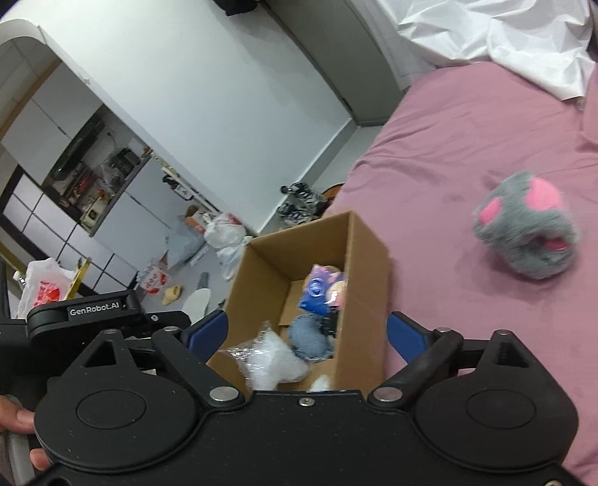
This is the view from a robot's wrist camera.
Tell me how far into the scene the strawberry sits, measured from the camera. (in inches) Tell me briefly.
The camera can't see the strawberry from here.
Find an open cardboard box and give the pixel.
(367, 261)
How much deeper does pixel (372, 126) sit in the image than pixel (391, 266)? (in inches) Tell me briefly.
Close to 45.6 in.
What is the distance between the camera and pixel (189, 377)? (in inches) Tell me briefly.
I'd say 2.4 in.
